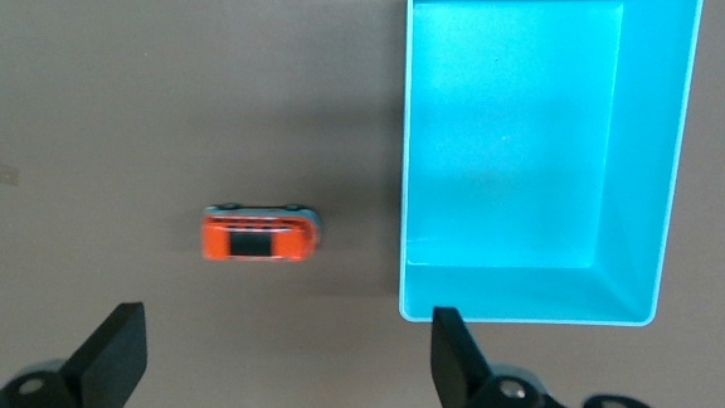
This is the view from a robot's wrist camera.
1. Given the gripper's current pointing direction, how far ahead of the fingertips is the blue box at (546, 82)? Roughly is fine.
roughly 36 centimeters
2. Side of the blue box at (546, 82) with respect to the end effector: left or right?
right
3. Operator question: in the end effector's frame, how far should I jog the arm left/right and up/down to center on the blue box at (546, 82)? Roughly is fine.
right 25 centimeters / up 8 centimeters
